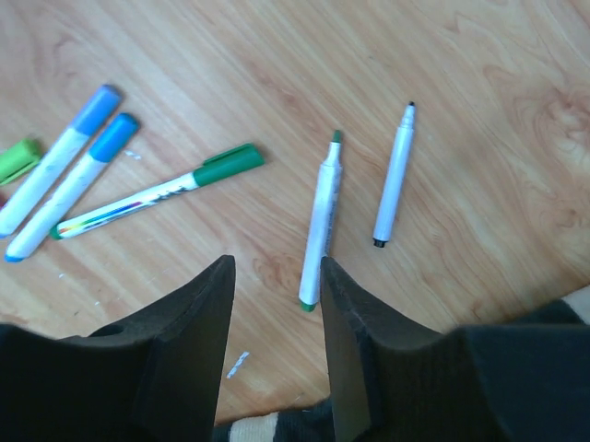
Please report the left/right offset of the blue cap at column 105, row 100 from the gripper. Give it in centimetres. left: 10 cm
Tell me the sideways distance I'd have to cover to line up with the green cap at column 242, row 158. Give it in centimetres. left: 2 cm
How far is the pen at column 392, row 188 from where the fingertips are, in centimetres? 9 cm
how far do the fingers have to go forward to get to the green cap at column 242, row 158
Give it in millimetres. 76 mm
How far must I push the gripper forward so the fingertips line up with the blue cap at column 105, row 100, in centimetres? 10 cm
